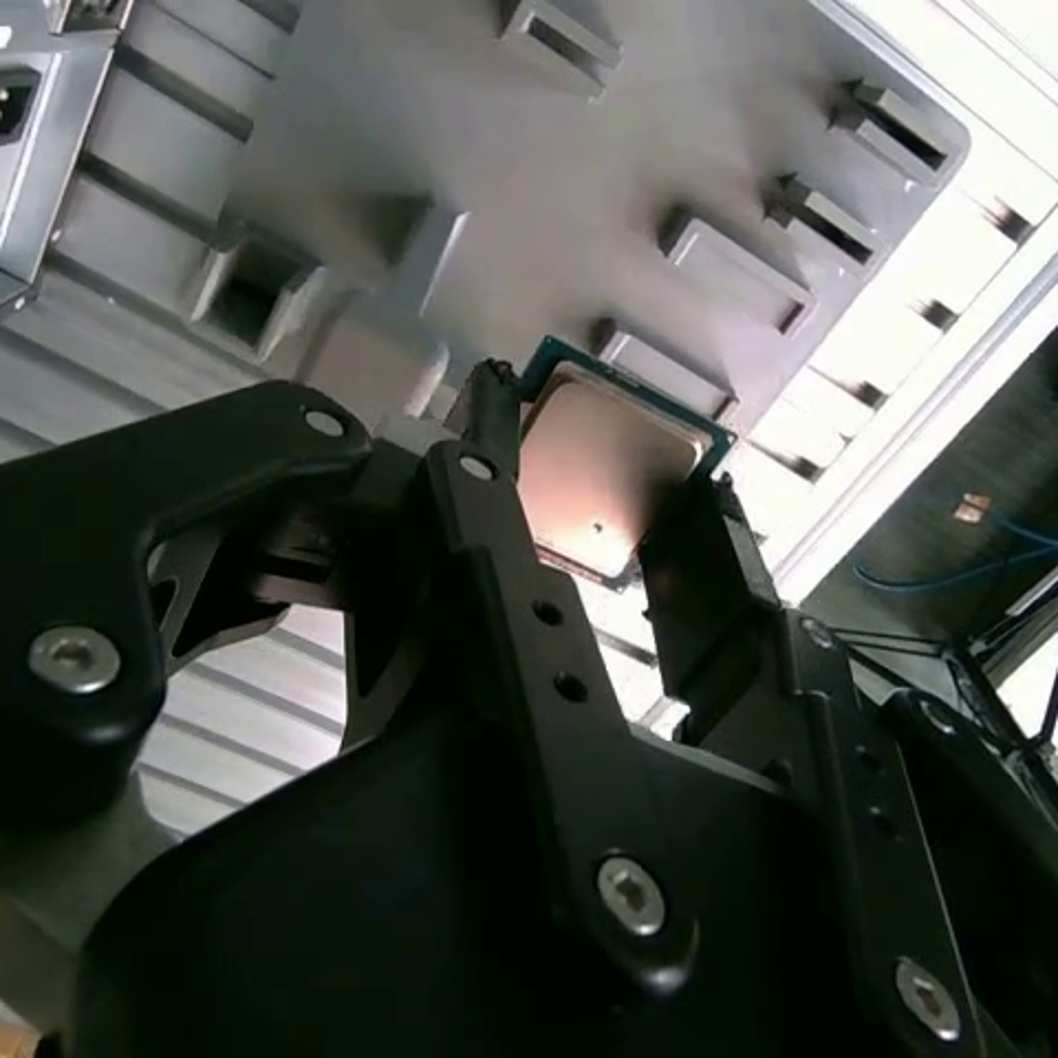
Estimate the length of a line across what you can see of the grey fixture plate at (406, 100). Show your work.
Real span: about 23.1 cm
Edges: (262, 114), (900, 240)
Span in the image = sqrt((900 - 262)^2 + (240 - 114)^2) = 650 px
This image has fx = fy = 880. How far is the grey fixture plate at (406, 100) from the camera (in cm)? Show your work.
Depth = focal length * real span / span in the image = 880 * 23.1 / 650 = 31.3 cm
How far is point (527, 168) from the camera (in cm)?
30.5
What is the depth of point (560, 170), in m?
0.305
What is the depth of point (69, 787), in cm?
6.2
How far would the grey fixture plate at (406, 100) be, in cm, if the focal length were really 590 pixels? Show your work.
Depth = focal length * real span / span in the image = 590 * 23.1 / 650 = 21.0 cm
